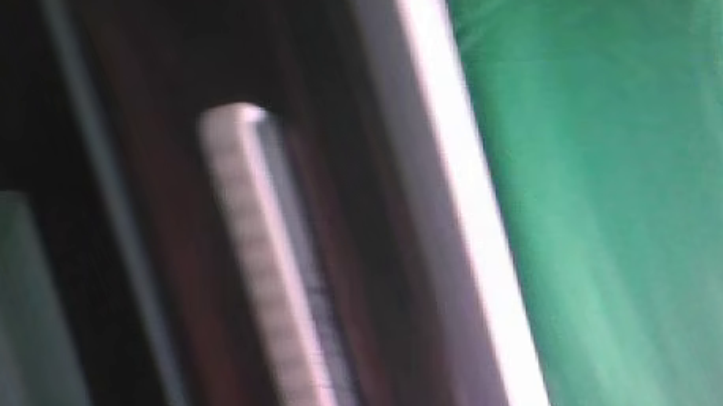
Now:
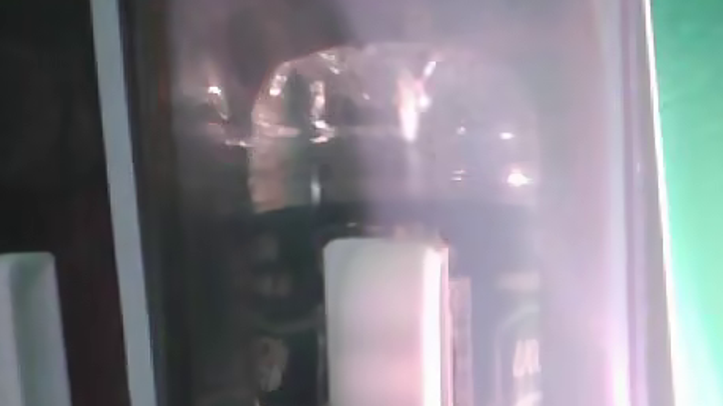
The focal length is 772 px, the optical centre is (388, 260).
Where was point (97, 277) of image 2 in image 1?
out of view
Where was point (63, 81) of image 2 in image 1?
out of view
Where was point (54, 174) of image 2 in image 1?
out of view
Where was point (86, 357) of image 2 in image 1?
out of view
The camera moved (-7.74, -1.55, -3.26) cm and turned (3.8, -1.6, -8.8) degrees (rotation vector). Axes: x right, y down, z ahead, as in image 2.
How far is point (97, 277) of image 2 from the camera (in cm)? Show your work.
Same point in image 1: out of view, so can't triangulate
Depth by eye ≈ 31.5 cm
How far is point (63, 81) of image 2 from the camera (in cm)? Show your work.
Same point in image 1: out of view, so can't triangulate
Depth by eye ≈ 31.8 cm
